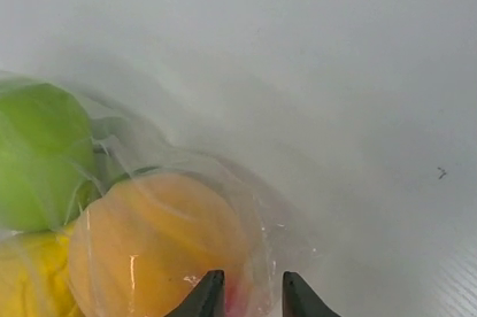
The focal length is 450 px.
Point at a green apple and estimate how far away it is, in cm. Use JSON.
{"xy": [14, 156], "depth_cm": 20.0}
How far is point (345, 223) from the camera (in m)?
0.219
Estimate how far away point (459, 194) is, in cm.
20.3
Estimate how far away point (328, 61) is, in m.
0.225
